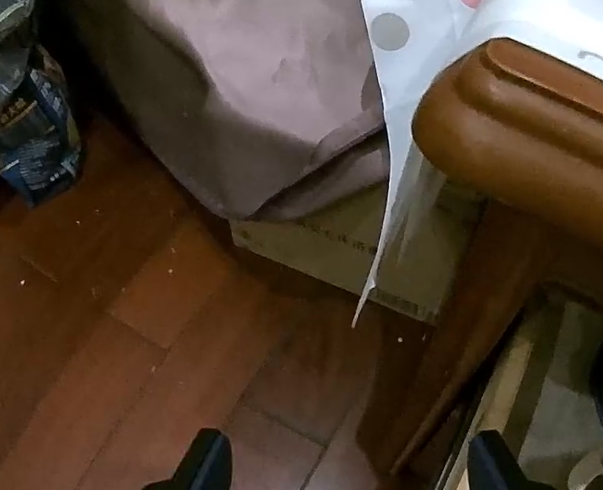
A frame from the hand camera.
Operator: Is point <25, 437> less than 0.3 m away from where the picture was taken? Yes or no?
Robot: no
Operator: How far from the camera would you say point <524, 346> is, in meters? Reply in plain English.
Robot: From where the picture was taken, point <524, 346> is about 0.220 m away.
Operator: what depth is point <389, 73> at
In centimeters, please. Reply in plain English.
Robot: Point <389, 73> appears at a camera distance of 37.2 cm.
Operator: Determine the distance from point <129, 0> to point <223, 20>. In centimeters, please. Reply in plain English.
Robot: Straight-line distance, point <129, 0> to point <223, 20>: 12.7 cm.
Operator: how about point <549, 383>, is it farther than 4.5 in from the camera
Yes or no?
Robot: yes
